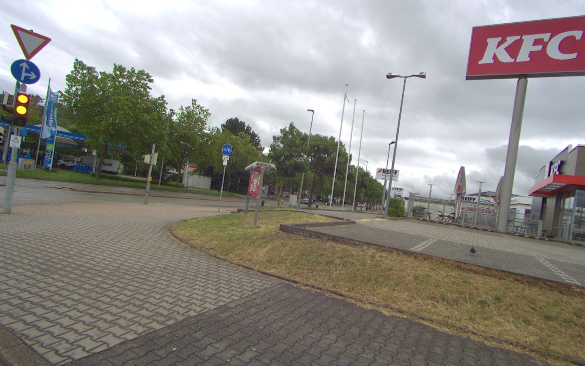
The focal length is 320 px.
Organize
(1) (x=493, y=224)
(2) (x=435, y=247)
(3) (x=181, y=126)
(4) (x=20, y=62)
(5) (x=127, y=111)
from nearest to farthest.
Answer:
1. (2) (x=435, y=247)
2. (4) (x=20, y=62)
3. (1) (x=493, y=224)
4. (5) (x=127, y=111)
5. (3) (x=181, y=126)

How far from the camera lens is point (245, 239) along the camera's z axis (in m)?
6.97

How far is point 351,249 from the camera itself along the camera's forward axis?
5878mm

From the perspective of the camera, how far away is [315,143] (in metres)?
34.7

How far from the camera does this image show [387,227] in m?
11.2

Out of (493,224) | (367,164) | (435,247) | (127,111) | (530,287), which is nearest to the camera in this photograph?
(530,287)

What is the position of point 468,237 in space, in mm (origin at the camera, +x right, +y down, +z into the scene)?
(6497, 1936, 11823)

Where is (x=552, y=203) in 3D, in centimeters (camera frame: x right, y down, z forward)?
(1821, 137, 2254)

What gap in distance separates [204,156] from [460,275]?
4713cm

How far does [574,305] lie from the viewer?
4192mm

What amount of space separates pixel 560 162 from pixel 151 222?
80.7 feet

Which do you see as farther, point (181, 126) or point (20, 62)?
point (181, 126)

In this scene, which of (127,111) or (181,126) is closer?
(127,111)

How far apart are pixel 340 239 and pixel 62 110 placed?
36.2m

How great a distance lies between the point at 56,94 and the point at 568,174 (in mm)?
48500

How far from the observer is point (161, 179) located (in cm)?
4325

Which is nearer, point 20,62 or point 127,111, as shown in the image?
point 20,62

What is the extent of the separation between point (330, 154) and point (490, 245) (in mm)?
29186

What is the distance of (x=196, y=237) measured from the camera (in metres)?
7.69

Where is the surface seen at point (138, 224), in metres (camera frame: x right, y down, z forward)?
(-4.32, 1.12, 9.04)

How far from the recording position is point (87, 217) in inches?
368

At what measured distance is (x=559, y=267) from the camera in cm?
696

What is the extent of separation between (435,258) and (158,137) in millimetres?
36472
